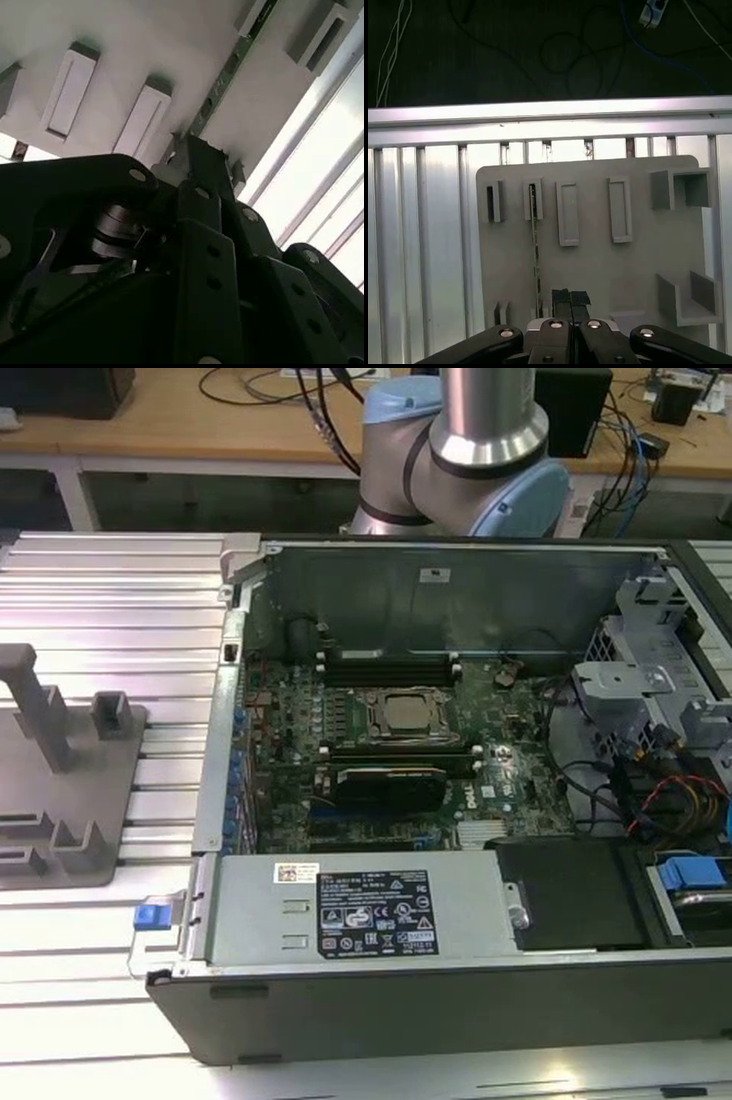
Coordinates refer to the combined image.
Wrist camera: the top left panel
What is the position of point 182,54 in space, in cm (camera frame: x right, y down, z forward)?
(0.0, -7.4, 25.2)

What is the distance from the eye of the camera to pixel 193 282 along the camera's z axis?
0.271 ft

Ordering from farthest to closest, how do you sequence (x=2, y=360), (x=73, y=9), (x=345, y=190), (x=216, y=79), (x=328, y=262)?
(x=345, y=190) → (x=216, y=79) → (x=73, y=9) → (x=328, y=262) → (x=2, y=360)

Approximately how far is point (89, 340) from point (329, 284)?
7.1cm

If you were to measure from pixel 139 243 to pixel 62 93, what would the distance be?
165 millimetres

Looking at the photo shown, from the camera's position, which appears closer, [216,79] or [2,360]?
[2,360]

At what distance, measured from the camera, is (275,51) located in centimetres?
25.1

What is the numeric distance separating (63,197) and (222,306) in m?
0.041

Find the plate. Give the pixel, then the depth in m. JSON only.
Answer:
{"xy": [151, 26], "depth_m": 0.244}

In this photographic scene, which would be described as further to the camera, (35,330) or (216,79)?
(216,79)

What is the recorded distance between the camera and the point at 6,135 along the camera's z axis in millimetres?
280

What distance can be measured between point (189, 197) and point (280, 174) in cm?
18.9

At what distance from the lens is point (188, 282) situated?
0.268ft

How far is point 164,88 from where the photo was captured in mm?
257

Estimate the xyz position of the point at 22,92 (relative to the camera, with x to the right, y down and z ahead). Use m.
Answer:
(-0.098, -0.055, 0.263)

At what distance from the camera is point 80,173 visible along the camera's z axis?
104 mm

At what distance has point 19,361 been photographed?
0.060m

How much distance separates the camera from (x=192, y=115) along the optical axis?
271 millimetres
